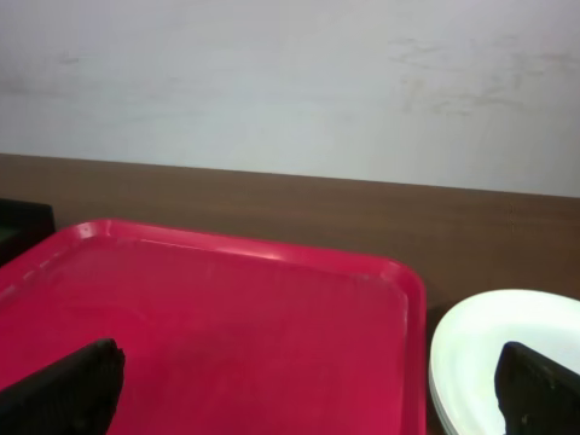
how far away is the surface at (537, 376) from the camera in this shot
Measure in cm. No need to be exact.
Answer: 8 cm
How far does the surface at (336, 265) sit from the surface at (537, 376)? Measure in cm. No need to be exact.
Answer: 33 cm
For the surface at (195, 328) and the surface at (417, 68), whose distance to the camera is larger?
Answer: The surface at (417, 68)
From where the camera sits, does the surface at (164, 305) lie nearer than the surface at (421, 83)?
Answer: Yep
which is nearer, the surface at (336, 265) or the surface at (360, 213)
Answer: The surface at (336, 265)
Estimate the true distance between the surface at (360, 213) and the surface at (195, 328). Measure in cm. No need to be exact.
Answer: 27 cm
Distance, the surface at (421, 83) to the surface at (417, 68)? Measure in cm. No need to be exact.
Answer: 2 cm
